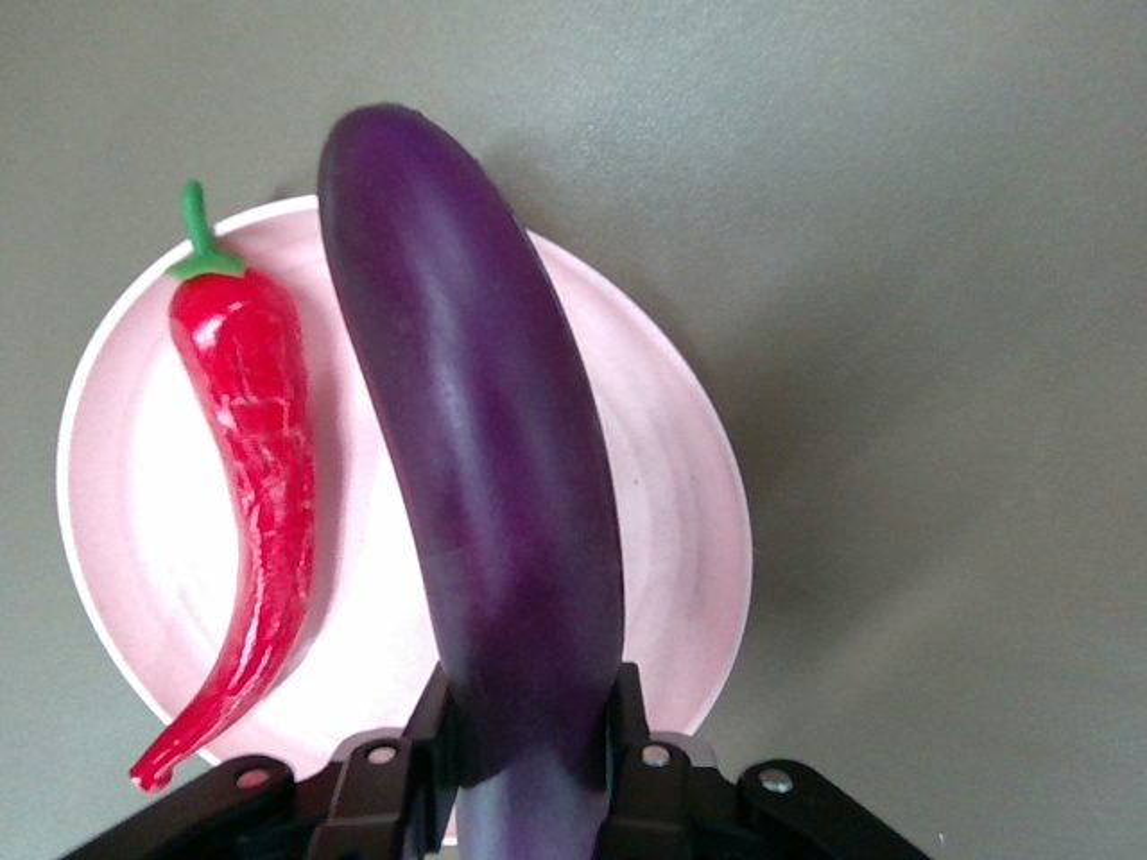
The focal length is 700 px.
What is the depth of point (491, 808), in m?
0.14
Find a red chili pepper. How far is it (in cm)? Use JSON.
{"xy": [237, 332], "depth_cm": 16.9}
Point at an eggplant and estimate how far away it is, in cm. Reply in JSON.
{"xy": [468, 357], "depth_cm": 11.1}
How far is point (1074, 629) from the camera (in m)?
0.21
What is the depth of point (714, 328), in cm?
19.3
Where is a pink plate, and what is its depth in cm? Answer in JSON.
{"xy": [146, 509], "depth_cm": 21.5}
